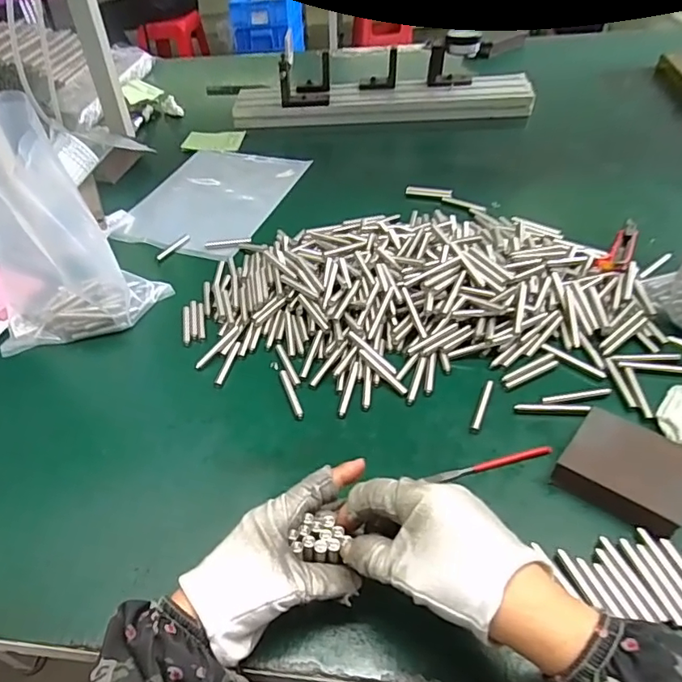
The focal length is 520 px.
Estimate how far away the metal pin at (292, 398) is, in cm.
47.7
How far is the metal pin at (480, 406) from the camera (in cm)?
44.6
